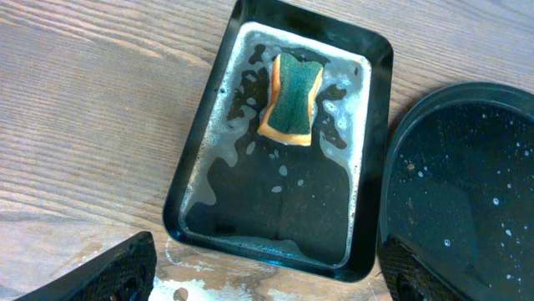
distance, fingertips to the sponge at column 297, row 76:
22.2 cm.
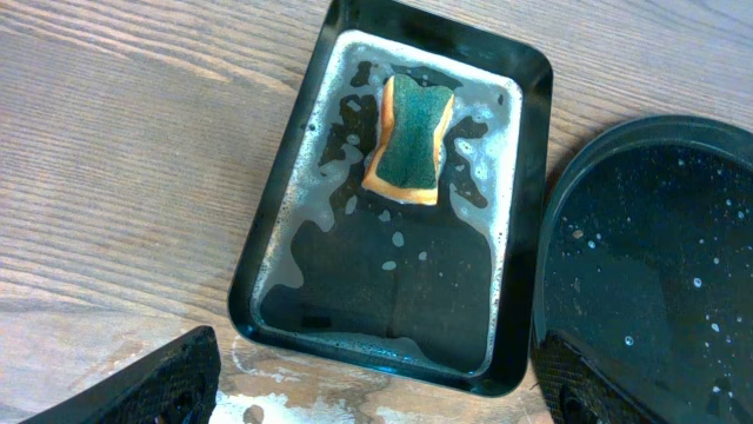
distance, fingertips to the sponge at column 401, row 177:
18.5 cm.
